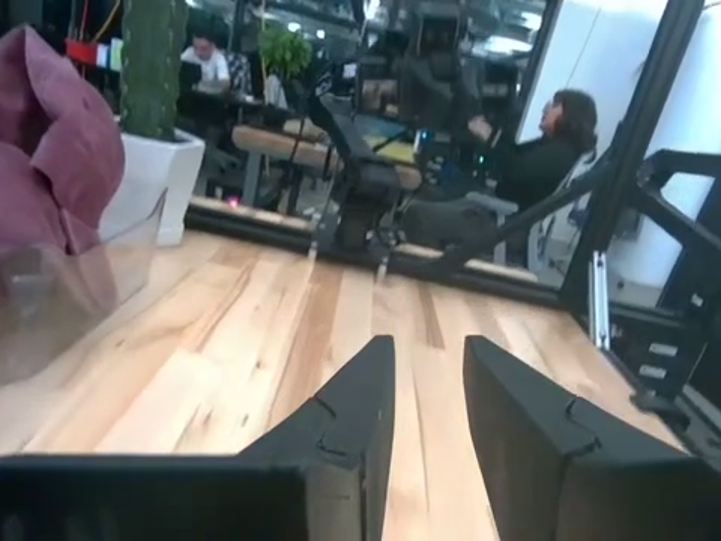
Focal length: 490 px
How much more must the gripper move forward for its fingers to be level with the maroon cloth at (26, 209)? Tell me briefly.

21.7 cm.

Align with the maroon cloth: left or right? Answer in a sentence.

For the maroon cloth, it's left.

